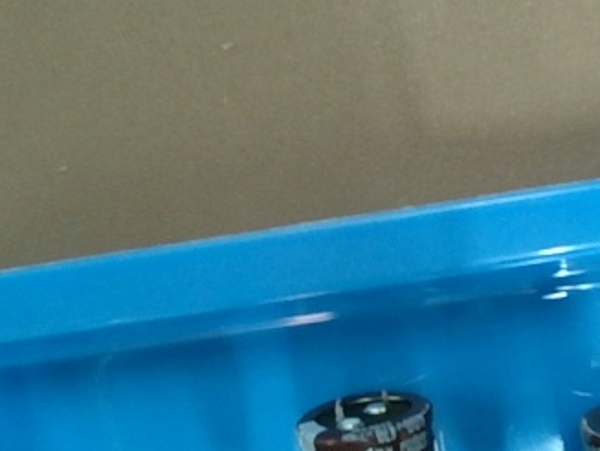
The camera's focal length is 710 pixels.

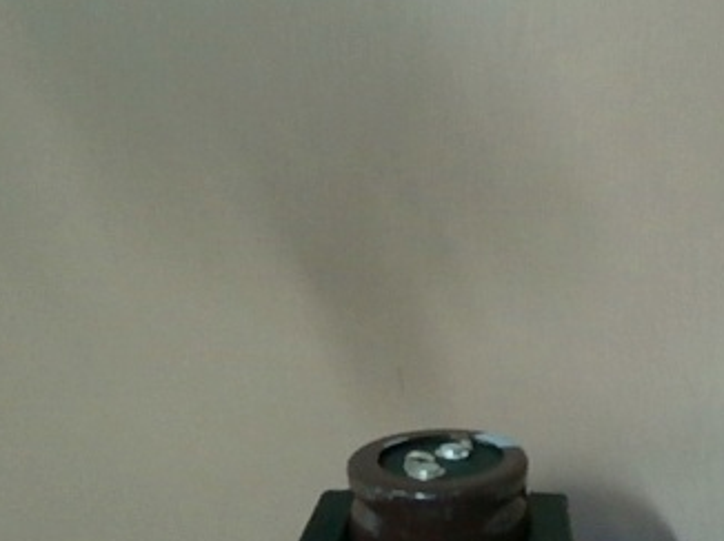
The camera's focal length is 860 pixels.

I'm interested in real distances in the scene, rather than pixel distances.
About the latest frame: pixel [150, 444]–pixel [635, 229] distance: 167 millimetres.
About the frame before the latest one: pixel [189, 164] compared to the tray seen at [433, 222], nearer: The tray seen at [433, 222].
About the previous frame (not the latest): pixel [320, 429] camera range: 148 millimetres.
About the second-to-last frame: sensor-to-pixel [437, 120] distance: 164 millimetres.
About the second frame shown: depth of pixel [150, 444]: 288 millimetres.
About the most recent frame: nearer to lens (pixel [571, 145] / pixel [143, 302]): Pixel [571, 145].
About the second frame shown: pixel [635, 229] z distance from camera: 242 millimetres.
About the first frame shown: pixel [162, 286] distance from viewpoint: 146 millimetres.
